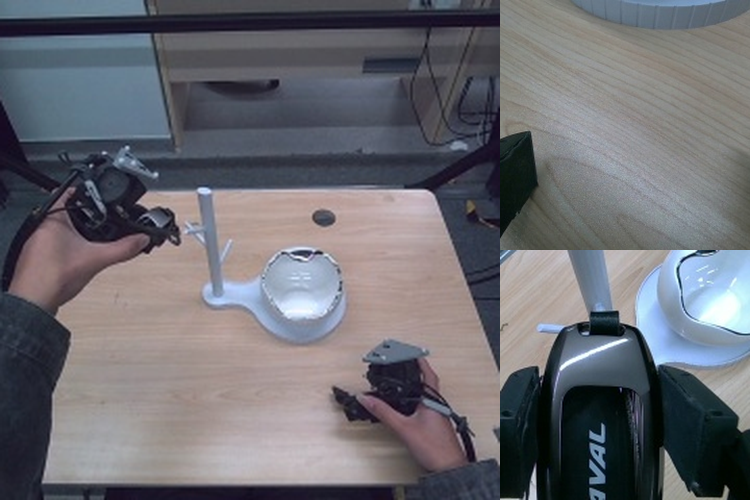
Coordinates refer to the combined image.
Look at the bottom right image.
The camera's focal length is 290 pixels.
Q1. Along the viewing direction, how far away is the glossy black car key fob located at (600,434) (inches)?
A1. 3.7 inches or so.

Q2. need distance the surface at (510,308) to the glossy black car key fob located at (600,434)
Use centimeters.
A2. The distance is about 39.6 centimeters.

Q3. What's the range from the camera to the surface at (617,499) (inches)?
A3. Somewhere near 3.7 inches.

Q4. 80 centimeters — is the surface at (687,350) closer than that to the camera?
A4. yes

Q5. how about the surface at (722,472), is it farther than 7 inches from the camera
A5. no

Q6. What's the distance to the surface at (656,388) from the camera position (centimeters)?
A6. Roughly 10.0 centimeters from the viewpoint.

